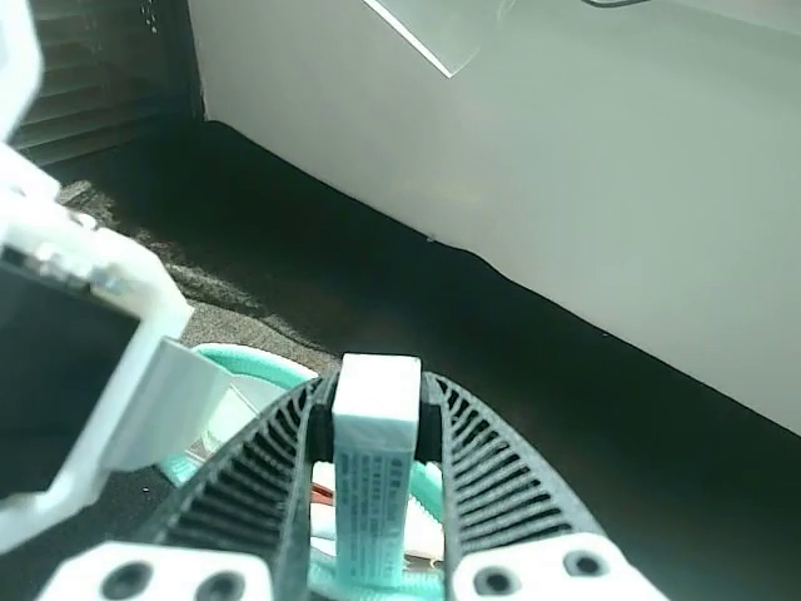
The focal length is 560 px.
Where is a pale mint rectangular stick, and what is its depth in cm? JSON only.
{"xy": [374, 476], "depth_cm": 12.4}
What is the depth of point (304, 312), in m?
0.445
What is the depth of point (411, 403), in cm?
12.0
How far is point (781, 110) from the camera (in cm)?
30.9
